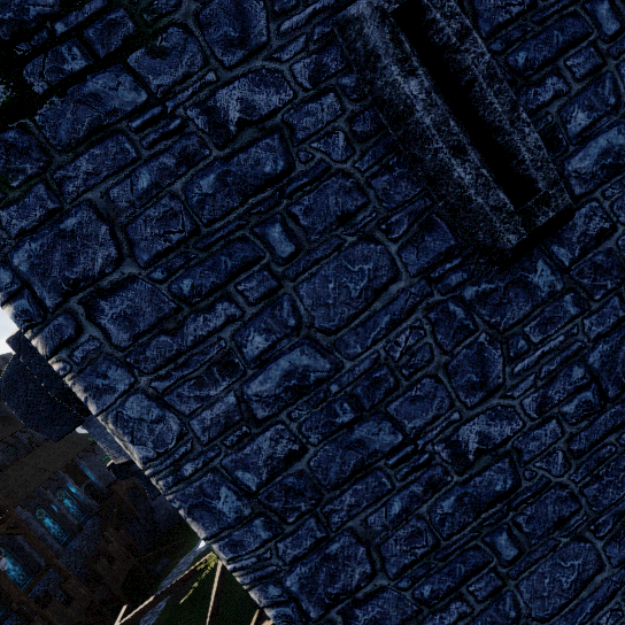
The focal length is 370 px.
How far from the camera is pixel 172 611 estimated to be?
25633mm

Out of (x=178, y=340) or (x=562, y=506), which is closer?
(x=178, y=340)

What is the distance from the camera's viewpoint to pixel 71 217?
3.00 metres

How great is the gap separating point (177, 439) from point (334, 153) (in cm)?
280

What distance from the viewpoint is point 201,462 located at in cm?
324

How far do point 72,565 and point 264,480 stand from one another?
136ft

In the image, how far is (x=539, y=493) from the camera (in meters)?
3.50

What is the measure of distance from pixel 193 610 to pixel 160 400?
1193 inches

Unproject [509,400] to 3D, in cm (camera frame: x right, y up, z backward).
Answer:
(185, -82, -340)

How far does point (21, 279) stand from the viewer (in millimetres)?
3039

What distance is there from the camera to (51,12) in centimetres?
287

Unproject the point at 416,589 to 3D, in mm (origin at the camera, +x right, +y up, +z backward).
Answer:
(992, -2639, -3488)

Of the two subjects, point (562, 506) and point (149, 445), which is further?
point (562, 506)

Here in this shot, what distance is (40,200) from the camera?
2976mm

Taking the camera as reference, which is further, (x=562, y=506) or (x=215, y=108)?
(x=562, y=506)

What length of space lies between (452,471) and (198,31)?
4.37 meters

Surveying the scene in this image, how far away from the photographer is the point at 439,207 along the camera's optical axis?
10.5ft

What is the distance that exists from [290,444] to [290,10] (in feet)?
11.9

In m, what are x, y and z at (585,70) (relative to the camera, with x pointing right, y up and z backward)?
(2.43, 2.15, -3.20)

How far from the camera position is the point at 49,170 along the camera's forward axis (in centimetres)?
296

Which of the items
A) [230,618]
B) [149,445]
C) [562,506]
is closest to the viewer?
[149,445]

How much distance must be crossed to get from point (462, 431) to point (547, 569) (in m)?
1.70

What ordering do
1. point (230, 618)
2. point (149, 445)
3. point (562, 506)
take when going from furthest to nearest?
point (230, 618)
point (562, 506)
point (149, 445)
